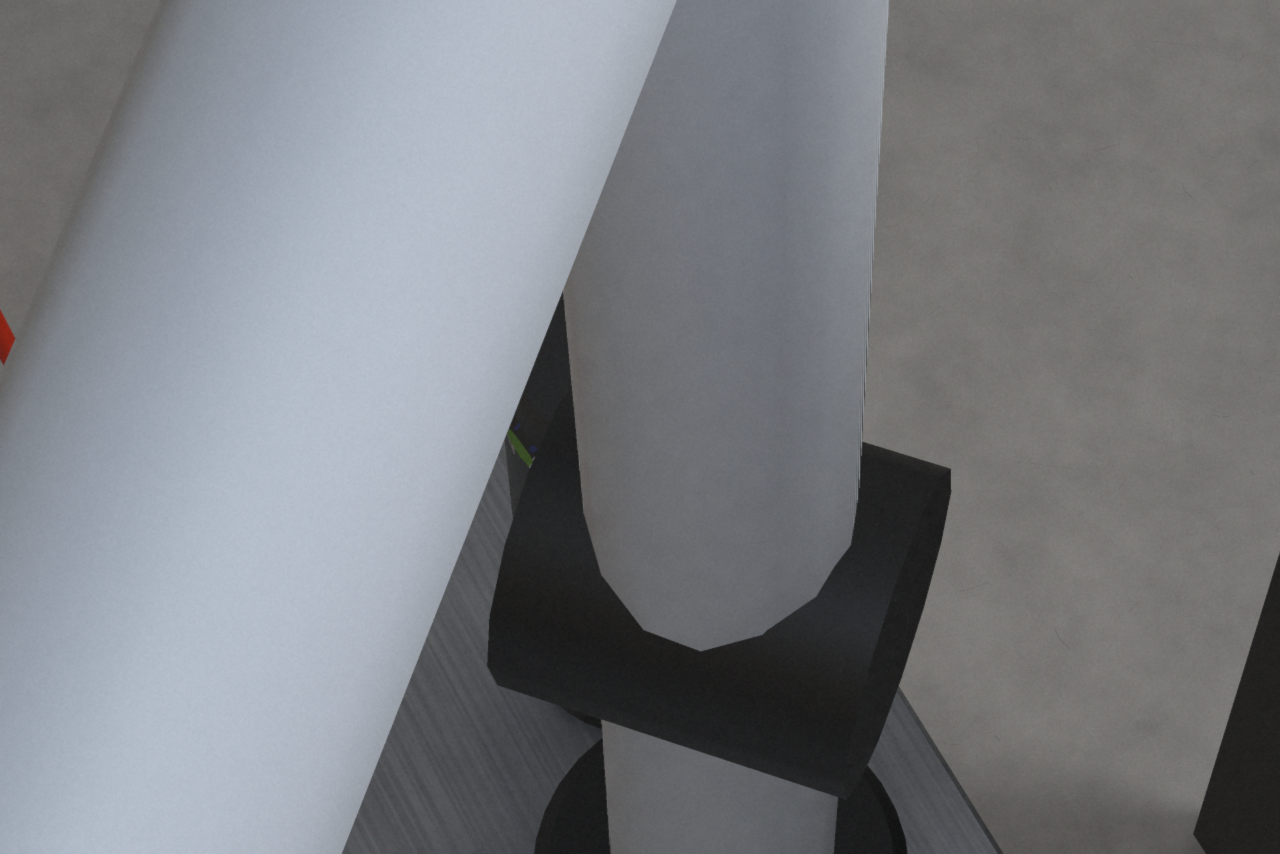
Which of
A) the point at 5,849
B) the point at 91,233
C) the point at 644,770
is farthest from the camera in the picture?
the point at 644,770

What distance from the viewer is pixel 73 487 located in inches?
13.97

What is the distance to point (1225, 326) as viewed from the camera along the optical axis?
6.246 feet

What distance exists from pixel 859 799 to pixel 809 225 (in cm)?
33.4

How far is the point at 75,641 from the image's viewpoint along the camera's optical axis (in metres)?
0.350

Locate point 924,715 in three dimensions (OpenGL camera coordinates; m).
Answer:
(0.151, -0.153, -1.784)

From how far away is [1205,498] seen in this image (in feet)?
6.062

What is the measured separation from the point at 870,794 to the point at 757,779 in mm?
122

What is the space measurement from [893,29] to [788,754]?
53.69 inches

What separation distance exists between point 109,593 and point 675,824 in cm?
42.5

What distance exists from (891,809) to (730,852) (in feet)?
0.315

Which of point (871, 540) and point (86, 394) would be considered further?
point (871, 540)

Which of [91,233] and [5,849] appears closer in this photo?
[5,849]

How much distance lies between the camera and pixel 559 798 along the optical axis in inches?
33.89

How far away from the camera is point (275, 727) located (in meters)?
0.355

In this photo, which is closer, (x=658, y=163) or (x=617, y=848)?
(x=658, y=163)

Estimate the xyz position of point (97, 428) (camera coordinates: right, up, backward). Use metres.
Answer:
(-0.058, 0.000, -0.356)

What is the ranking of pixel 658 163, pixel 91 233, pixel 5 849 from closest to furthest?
1. pixel 5 849
2. pixel 91 233
3. pixel 658 163

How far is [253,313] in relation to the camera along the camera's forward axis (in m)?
0.357

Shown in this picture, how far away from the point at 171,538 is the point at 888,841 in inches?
20.49

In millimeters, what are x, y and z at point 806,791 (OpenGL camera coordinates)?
(38, -83, -763)

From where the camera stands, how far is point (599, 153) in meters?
0.382

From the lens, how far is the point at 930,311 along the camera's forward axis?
1.913 metres
